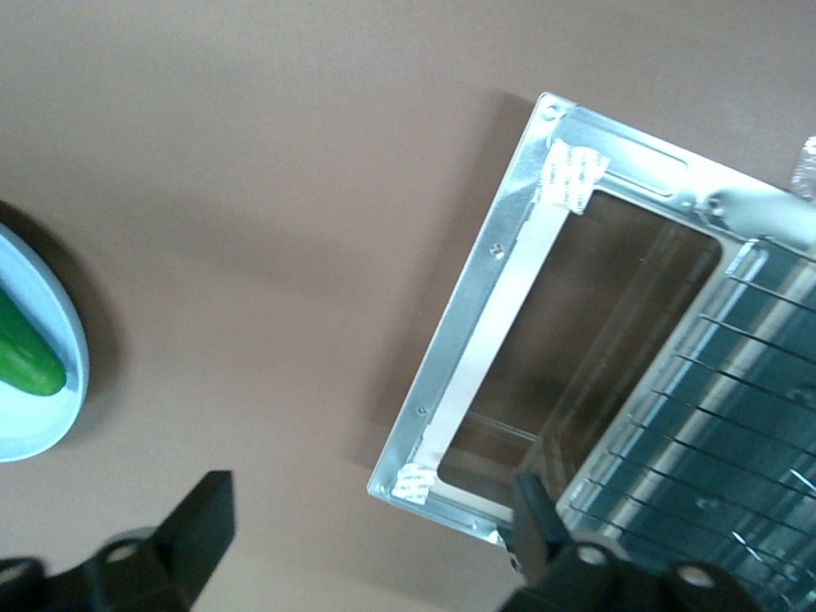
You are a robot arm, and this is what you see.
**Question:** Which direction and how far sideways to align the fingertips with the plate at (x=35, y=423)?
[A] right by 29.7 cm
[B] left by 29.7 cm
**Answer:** B

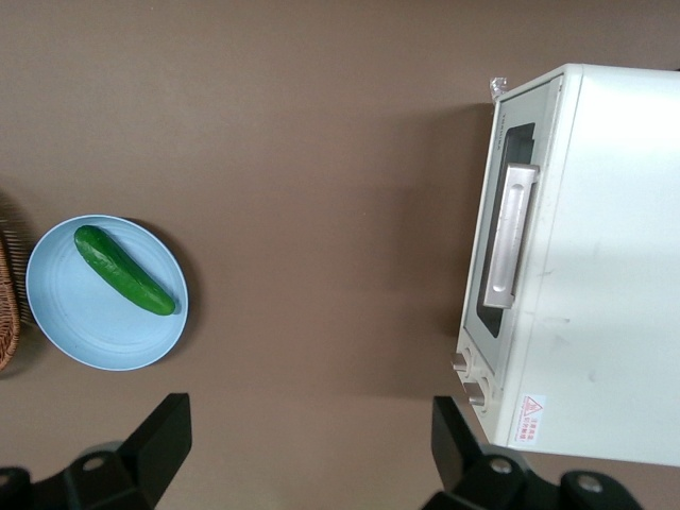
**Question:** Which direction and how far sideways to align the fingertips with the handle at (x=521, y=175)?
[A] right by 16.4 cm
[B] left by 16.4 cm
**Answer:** A

